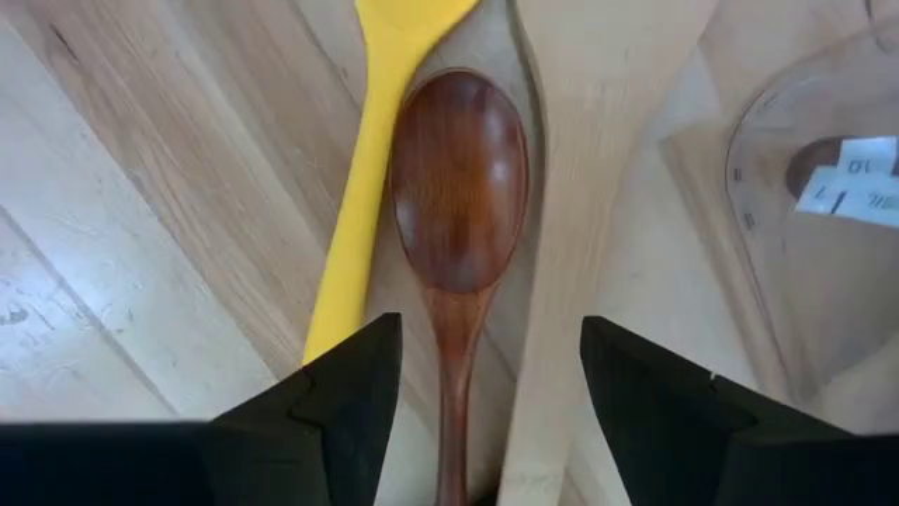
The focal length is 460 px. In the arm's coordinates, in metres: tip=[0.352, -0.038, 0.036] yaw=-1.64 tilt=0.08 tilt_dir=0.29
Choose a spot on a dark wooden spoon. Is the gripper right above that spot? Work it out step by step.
Dark wooden spoon: at (460, 152)
Where the gripper would land: (487, 285)
Offset right in the picture ≈ -0.009 m
Offset up in the picture ≈ 0.039 m
Picture right, in the arm's axes = (cos(yaw), sin(yaw)) = (cos(-1.64), sin(-1.64)) = (-0.069, -0.998)
Picture up, in the arm's axes = (-sin(yaw), cos(yaw)) = (0.998, -0.069)
Move = offset right × picture right + offset up × picture up = -0.009 × (-0.069, -0.998) + 0.039 × (0.998, -0.069) = (0.040, 0.006) m
Goal = tip + move = (0.352, -0.038) + (0.040, 0.006) = (0.392, -0.032) m
Distance to move = √(0.040² + 0.006²) = 0.040 m
Lined up (within 0.02 m)? 0.040 ≥ 0.02, so no
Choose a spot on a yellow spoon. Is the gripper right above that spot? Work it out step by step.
Yellow spoon: at (403, 23)
Where the gripper would land: (487, 285)
Offset right in the picture ≈ -0.024 m
Offset up in the picture ≈ 0.074 m
Picture right, in the arm's axes = (cos(yaw), sin(yaw)) = (cos(-1.64), sin(-1.64)) = (-0.069, -0.998)
Picture up, in the arm's axes = (-sin(yaw), cos(yaw)) = (0.998, -0.069)
Move = offset right × picture right + offset up × picture up = -0.024 × (-0.069, -0.998) + 0.074 × (0.998, -0.069) = (0.076, 0.019) m
Goal = tip + move = (0.352, -0.038) + (0.076, 0.019) = (0.428, -0.019) m
Distance to move = √(0.076² + 0.019²) = 0.078 m
Lined up (within 0.02 m)? 0.078 ≥ 0.02, so no
